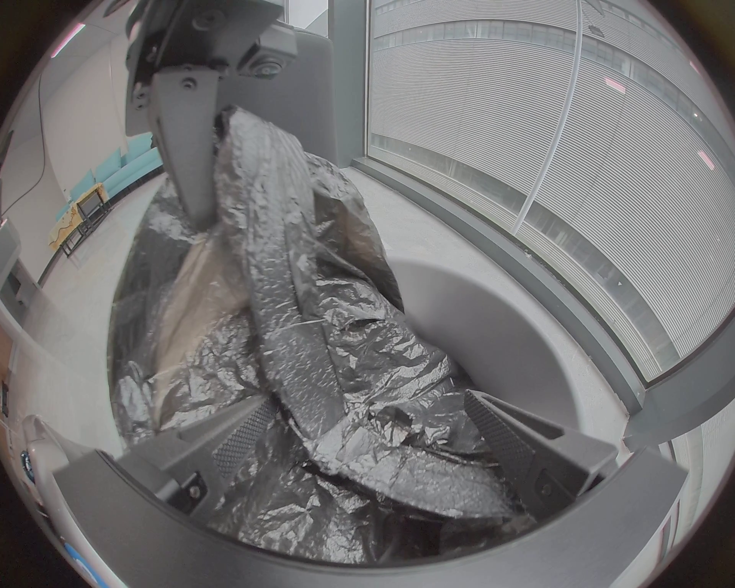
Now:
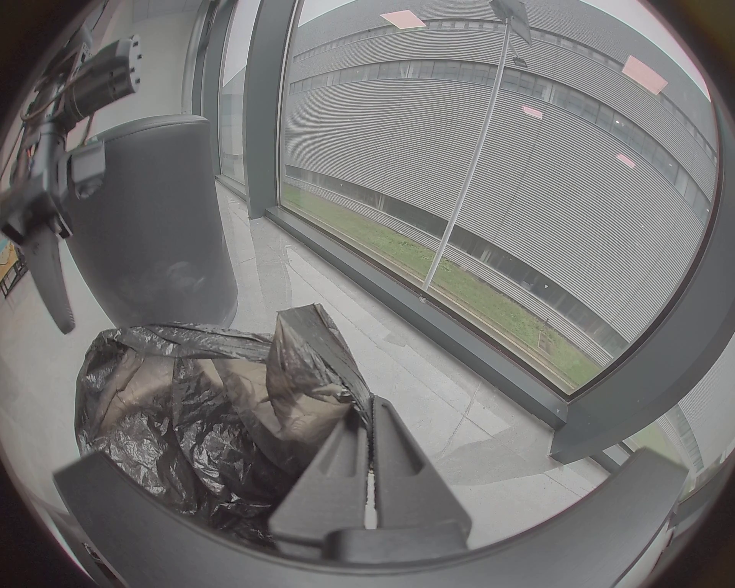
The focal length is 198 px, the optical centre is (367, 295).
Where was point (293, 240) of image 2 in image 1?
[386, 188]
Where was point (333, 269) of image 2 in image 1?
[432, 217]
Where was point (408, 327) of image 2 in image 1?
[512, 281]
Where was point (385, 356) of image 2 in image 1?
hidden
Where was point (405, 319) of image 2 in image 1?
[509, 273]
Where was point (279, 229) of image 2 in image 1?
[368, 178]
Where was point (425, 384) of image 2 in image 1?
hidden
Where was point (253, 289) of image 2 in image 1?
hidden
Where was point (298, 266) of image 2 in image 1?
[395, 211]
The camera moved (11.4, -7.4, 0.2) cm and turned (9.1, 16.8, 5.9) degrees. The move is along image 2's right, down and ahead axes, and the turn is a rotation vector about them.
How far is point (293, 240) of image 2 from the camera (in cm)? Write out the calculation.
In image 1: (386, 188)
Lens distortion: too large to triangulate
Estimated depth ≈ 76.0 cm
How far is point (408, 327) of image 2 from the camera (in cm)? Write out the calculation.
In image 1: (512, 281)
Lens distortion: too large to triangulate
Estimated depth ≈ 51.9 cm
